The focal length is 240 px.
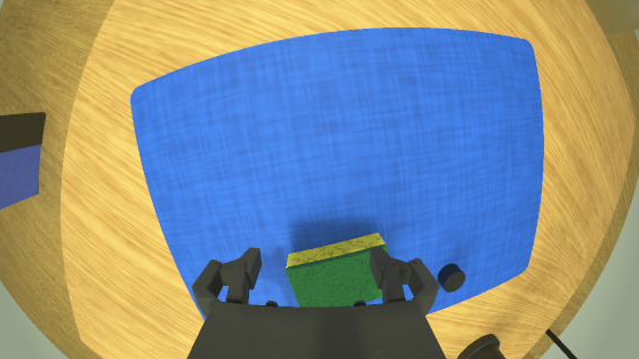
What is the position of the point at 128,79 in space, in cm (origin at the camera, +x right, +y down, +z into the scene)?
(-19.7, -10.4, 18.0)

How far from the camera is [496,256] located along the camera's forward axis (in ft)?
0.82

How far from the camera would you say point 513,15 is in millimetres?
180

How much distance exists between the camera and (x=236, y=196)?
21.4 cm

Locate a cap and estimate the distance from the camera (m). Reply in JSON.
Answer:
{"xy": [450, 278], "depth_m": 0.228}

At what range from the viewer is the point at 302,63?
19.0 cm

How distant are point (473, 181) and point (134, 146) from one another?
359 millimetres

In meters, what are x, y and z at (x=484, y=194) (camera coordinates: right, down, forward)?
(0.185, 0.017, 0.228)

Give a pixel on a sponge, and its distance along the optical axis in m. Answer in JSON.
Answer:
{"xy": [335, 273], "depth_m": 0.203}

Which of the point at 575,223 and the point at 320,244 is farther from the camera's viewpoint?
the point at 575,223

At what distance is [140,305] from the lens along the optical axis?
0.24 meters

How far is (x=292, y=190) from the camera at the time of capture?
0.21 meters

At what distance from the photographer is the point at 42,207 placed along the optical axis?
977 mm

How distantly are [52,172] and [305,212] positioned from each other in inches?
77.88

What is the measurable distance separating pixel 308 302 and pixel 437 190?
0.548 feet

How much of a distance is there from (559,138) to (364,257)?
328 mm

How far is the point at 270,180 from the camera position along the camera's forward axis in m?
0.21

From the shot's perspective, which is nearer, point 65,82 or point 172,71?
point 172,71

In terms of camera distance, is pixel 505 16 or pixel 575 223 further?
pixel 575 223
